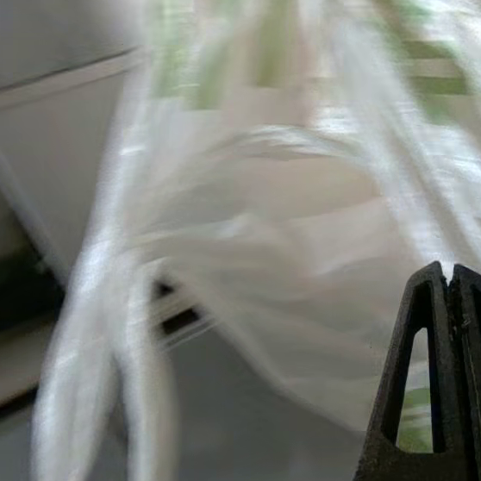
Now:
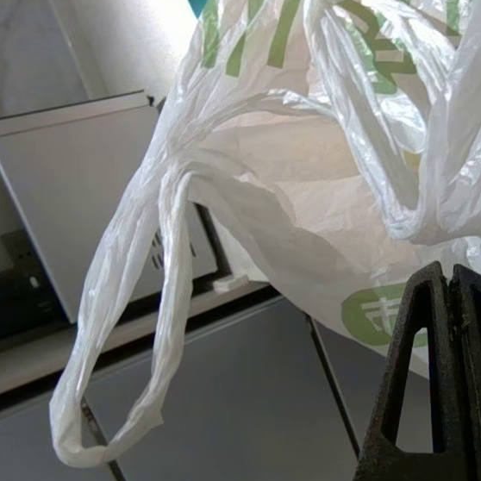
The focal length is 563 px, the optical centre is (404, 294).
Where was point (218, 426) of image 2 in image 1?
[247, 409]
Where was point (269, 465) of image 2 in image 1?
[303, 444]
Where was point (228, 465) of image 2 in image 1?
[261, 447]
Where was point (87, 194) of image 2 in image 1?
[86, 170]
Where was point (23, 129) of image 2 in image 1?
[8, 103]
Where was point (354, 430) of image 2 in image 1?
hidden
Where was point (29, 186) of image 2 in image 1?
[23, 167]
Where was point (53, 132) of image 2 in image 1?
[41, 103]
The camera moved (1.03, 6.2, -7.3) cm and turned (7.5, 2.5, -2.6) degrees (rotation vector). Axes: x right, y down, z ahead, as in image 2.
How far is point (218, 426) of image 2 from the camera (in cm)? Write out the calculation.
Same point in image 1: (247, 409)
Lens distortion: small
Without the rotation = (247, 409) rotated by (-7.5, -2.5, 2.6) degrees = (207, 482)
Shift in y = 482 − 426 = 56 px
Pixels from centre = 482 − 294 = 188 px
Depth = (focal length × move down − pixels from centre × move ahead) ÷ shift = (563 × 6.2 − 188 × (-7.3)) ÷ 56 = (3490.6 − (-1372.4)) ÷ 56 = 4863 ÷ 56 = 86.8 cm
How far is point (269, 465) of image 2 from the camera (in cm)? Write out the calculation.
Same point in image 1: (303, 444)
Lens distortion: small
Without the rotation = (303, 444) rotated by (-7.5, -2.5, 2.6) degrees = (263, 522)
Shift in y = 522 − 465 = 57 px
Pixels from centre = 522 − 294 = 228 px
Depth = (focal length × move down − pixels from centre × move ahead) ÷ shift = (563 × 6.2 − 228 × (-7.3)) ÷ 57 = (3490.6 − (-1664.4)) ÷ 57 = 5155 ÷ 57 = 90.4 cm
